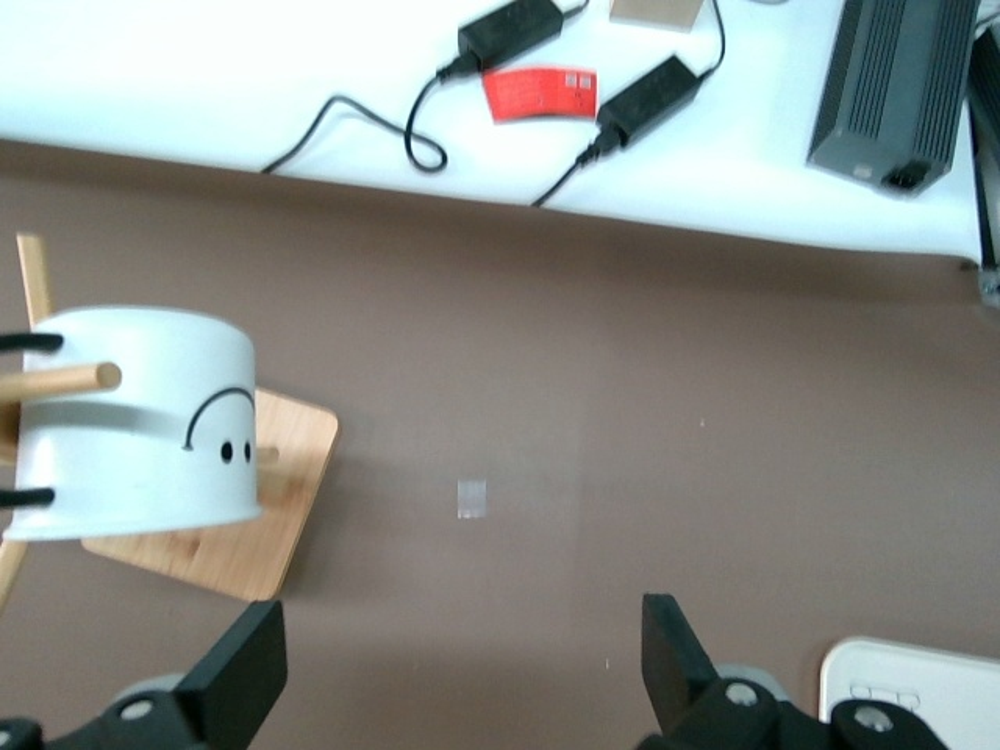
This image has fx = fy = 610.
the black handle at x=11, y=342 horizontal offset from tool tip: 166 millimetres left
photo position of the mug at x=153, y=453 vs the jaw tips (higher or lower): Higher
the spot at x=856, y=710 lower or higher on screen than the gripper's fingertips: Lower
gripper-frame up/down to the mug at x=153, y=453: 29 millimetres up
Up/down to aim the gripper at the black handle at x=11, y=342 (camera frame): Up
